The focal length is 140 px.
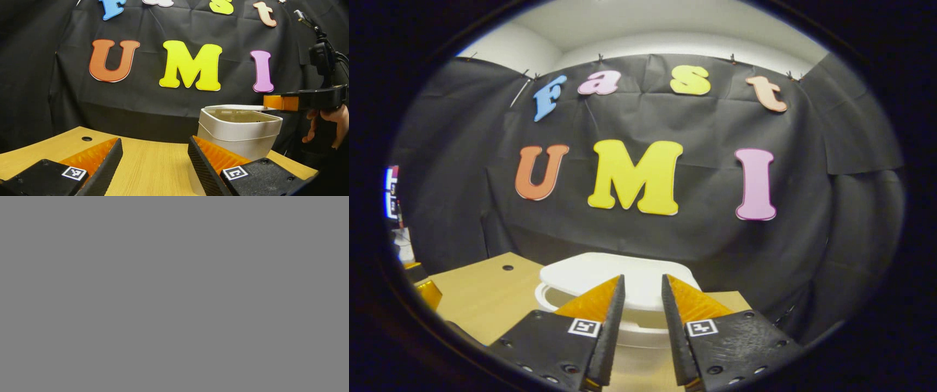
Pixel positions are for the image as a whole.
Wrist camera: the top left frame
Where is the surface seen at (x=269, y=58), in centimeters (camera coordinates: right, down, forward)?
(59.8, -25.0, 68.2)

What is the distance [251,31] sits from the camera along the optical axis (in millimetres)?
688

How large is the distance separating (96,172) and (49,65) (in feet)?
2.814

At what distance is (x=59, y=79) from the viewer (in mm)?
598

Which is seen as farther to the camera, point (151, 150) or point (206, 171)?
point (151, 150)

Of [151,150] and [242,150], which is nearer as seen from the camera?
[242,150]

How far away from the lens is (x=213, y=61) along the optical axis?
68.1 cm

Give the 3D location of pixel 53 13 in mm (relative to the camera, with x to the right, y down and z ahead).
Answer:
(-729, -562, 445)

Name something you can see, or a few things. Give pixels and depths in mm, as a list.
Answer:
- pale wood-grain desk (151,178): 363 mm
- bin (243,130): 230 mm

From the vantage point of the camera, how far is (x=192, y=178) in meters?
0.350

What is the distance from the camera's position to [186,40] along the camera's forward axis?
67.5 centimetres

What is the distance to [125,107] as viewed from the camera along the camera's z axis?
66.0 centimetres

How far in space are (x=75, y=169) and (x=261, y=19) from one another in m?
1.122

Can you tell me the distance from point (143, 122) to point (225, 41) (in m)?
0.658

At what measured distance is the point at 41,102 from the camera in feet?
1.737

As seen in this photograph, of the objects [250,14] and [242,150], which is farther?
[250,14]

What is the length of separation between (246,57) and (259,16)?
417 mm

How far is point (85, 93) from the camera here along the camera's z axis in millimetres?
640
